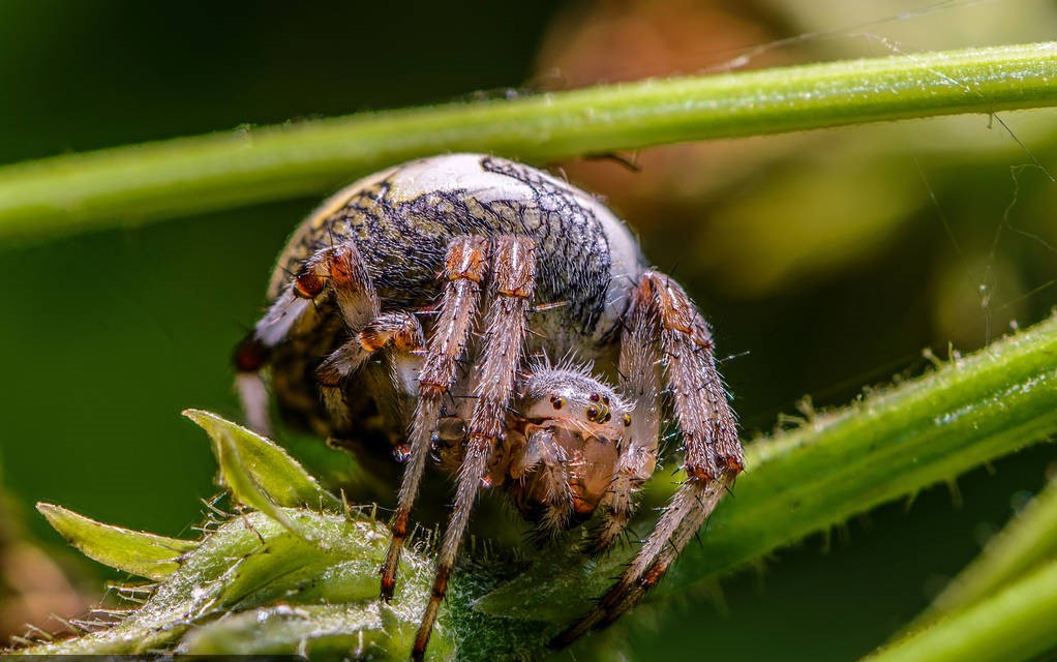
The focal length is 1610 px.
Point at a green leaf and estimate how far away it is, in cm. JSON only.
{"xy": [117, 544], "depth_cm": 4.6}
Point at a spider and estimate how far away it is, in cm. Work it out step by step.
Location: (476, 366)
Endpoints: (290, 239), (725, 488)
Apparent size = √((725 - 290)² + (488 - 239)²) = 501 px
Actual size ≈ 1.6 cm
Depth = focal length · actual size / apparent size = 1610 · 1.6 / 501 = 5.1 cm
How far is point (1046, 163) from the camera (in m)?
0.070
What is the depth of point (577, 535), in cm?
4.9
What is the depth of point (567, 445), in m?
0.049
